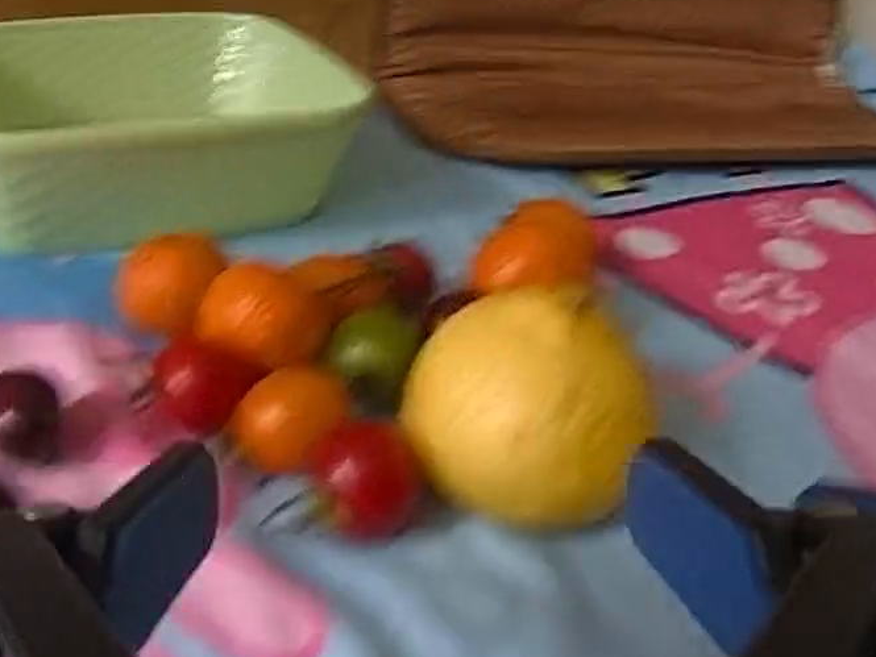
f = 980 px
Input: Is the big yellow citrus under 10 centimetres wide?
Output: yes
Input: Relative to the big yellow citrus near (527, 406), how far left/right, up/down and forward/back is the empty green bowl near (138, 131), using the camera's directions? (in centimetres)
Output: left: 12.0 centimetres; up: 7.4 centimetres; forward: 9.1 centimetres
